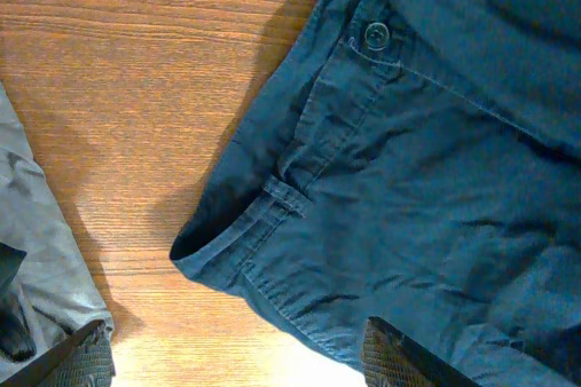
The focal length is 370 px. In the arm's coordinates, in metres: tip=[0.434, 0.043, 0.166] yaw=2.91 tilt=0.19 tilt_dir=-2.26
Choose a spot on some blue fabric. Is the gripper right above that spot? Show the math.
Blue fabric: pixel (402, 202)
Spot straight below the gripper: (218, 185)
Offset right in the image ≈ 0.129 m
Offset up in the image ≈ -0.011 m
Image right, in the arm's axes = (cos(yaw), sin(yaw)) = (cos(2.91), sin(2.91)) = (-0.973, 0.230)
Image up, in the arm's axes = (-sin(yaw), cos(yaw)) = (-0.230, -0.973)
Move = offset right · image right + offset up · image up = 0.129 · (-0.973, 0.230) + (-0.011) · (-0.230, -0.973) = (-0.123, 0.040) m
Target = tip + move = (0.434, 0.043) + (-0.123, 0.040) = (0.311, 0.083) m
Distance to move = √((-0.123)² + 0.040²) = 0.129 m
Lined up (within 0.02 m)? 0.129 ≥ 0.02, so no
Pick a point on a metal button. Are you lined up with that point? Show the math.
Metal button: pixel (377, 30)
Spot straight below the gripper: (218, 185)
Offset right in the image ≈ 0.093 m
Offset up in the image ≈ 0.098 m
Image right, in the arm's axes = (cos(yaw), sin(yaw)) = (cos(2.91), sin(2.91)) = (-0.973, 0.230)
Image up, in the arm's axes = (-sin(yaw), cos(yaw)) = (-0.230, -0.973)
Move = offset right · image right + offset up · image up = 0.093 · (-0.973, 0.230) + 0.098 · (-0.230, -0.973) = (-0.113, -0.074) m
Target = tip + move = (0.434, 0.043) + (-0.113, -0.074) = (0.321, -0.031) m
Distance to move = √((-0.113)² + (-0.074)²) = 0.135 m
Lined up (within 0.02 m)? 0.135 ≥ 0.02, so no
